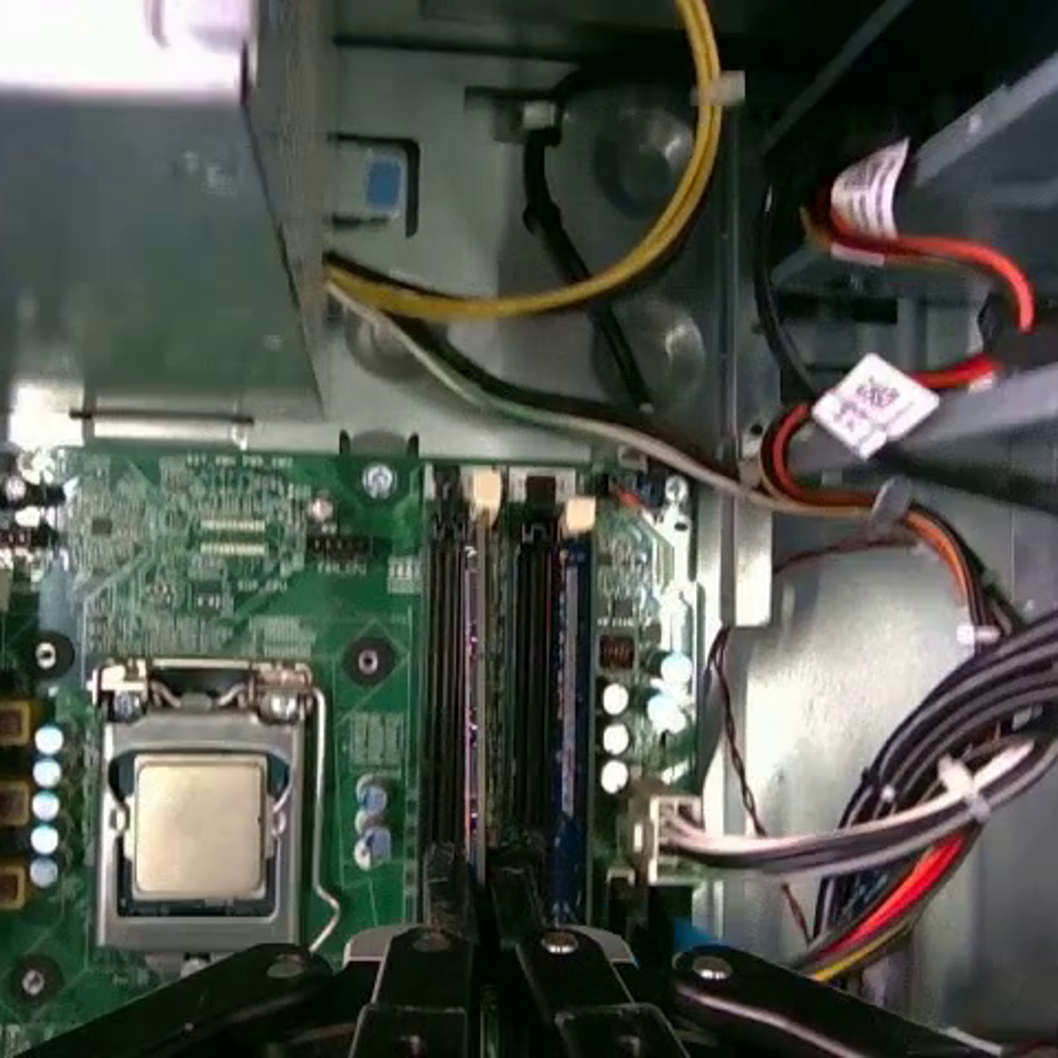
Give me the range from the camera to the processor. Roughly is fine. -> 8 in.
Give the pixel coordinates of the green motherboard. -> (230, 530)
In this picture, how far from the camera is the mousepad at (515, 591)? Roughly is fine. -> Not found.
